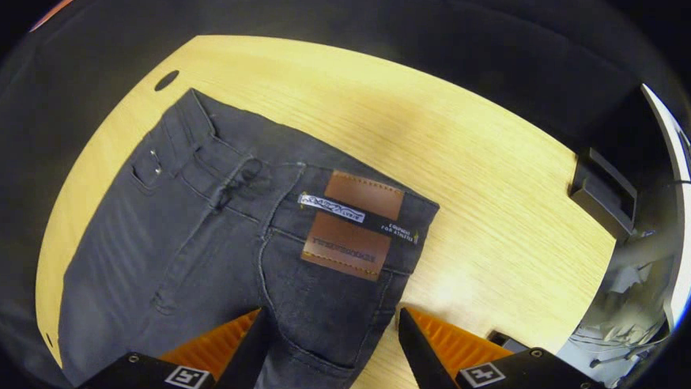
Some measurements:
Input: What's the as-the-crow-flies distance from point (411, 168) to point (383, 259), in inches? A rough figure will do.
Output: Approximately 3 in
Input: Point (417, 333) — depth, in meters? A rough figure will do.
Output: Approximately 0.11 m
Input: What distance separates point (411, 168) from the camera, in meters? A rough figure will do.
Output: Approximately 0.20 m
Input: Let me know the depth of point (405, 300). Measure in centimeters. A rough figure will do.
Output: Approximately 16 cm
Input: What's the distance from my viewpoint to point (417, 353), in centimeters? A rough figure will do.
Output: Approximately 10 cm
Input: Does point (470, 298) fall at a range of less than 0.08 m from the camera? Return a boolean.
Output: False
